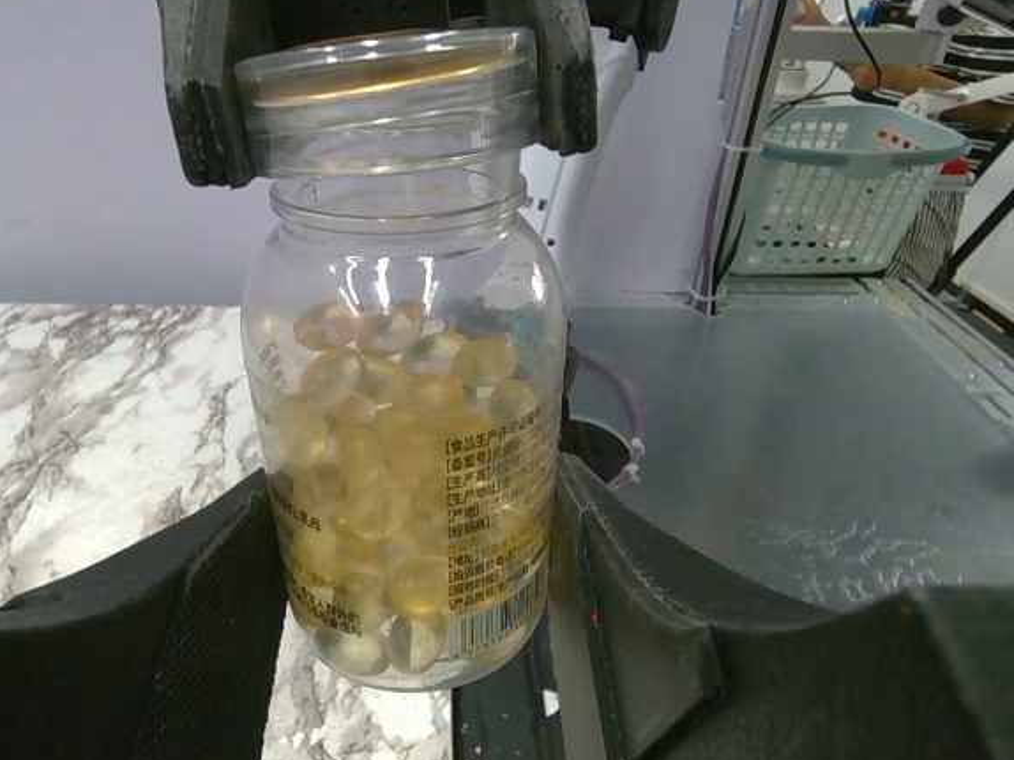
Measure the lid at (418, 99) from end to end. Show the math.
True size ≈ 3.6 cm
Opposite edges: (244, 119), (535, 87)
Size in the image = sqrt((535 - 244)^2 + (119 - 87)^2) = 293 px
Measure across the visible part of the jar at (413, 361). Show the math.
True size ≈ 4.8 cm
Opposite edges: (249, 381), (563, 344)
Size in the image = sqrt((563 - 249)^2 + (381 - 344)^2) = 316 px
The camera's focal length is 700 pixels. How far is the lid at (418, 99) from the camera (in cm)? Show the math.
Distance = focal length * true size / size in the image = 700 * 3.6 / 293 = 8.6 cm
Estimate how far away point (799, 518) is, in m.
0.521
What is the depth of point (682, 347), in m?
0.722
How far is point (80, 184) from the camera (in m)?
0.738
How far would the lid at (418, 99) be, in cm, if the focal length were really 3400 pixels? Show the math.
Distance = focal length * true size / size in the image = 3400 * 3.6 / 293 = 41.8 cm
